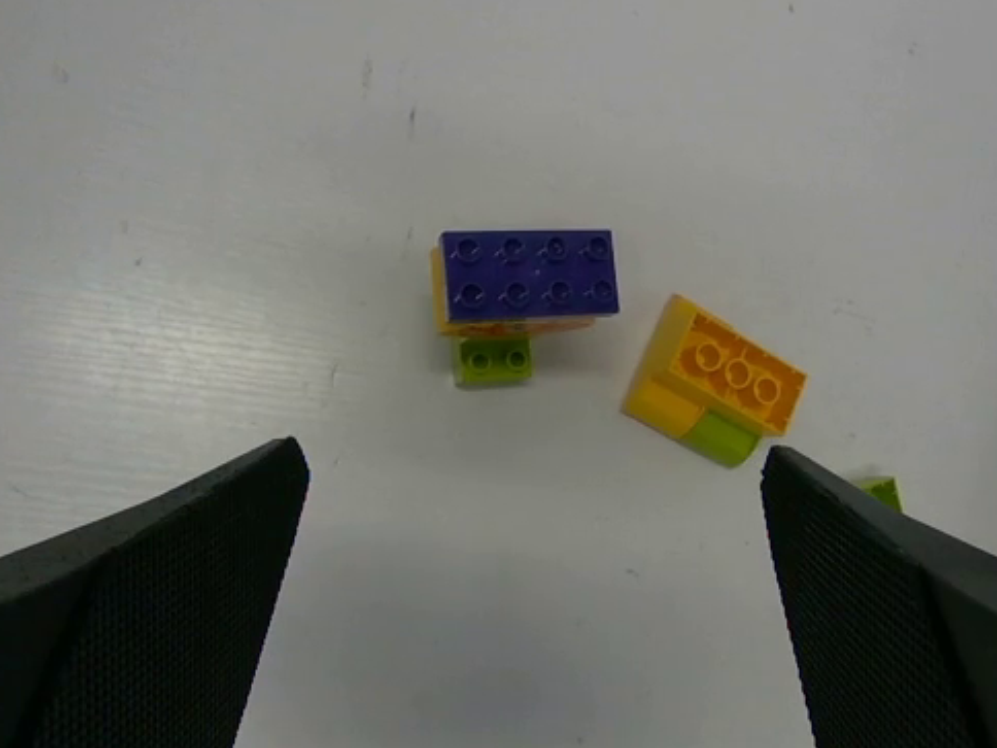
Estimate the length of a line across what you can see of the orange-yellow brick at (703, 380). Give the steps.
True size ≈ 7.2 cm
Opposite edges: (645, 351), (787, 422)
Size in pixels = √((787 − 645)² + (422 − 351)²) = 159 px
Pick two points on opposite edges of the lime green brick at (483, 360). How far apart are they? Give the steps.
True size ≈ 3.3 cm
Opposite edges: (453, 362), (530, 359)
Size in pixels = √((530 − 453)² + (362 − 359)²) = 77 px
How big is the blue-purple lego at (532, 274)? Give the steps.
True size ≈ 6.2 cm
Opposite edges: (446, 277), (615, 272)
Size in pixels = √((615 − 446)² + (277 − 272)²) = 169 px
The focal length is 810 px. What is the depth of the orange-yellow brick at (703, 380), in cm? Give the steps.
Distance = focal length × true size / size in pixels = 810 × 7.2 / 159 = 36.7 cm
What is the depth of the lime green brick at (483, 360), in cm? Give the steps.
Distance = focal length × true size / size in pixels = 810 × 3.3 / 77 = 34.7 cm
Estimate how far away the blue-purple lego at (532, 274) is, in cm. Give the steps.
Distance = focal length × true size / size in pixels = 810 × 6.2 / 169 = 29.7 cm
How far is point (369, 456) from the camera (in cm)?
34.3
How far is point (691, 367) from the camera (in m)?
0.357
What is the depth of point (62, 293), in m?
0.315
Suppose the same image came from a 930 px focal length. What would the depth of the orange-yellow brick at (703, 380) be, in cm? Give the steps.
Distance = focal length × true size / size in pixels = 930 × 7.2 / 159 = 42.1 cm
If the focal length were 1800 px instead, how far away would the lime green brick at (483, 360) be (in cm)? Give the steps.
Distance = focal length × true size / size in pixels = 1800 × 3.3 / 77 = 77.1 cm
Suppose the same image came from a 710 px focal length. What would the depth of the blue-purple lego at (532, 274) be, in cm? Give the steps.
Distance = focal length × true size / size in pixels = 710 × 6.2 / 169 = 26.0 cm
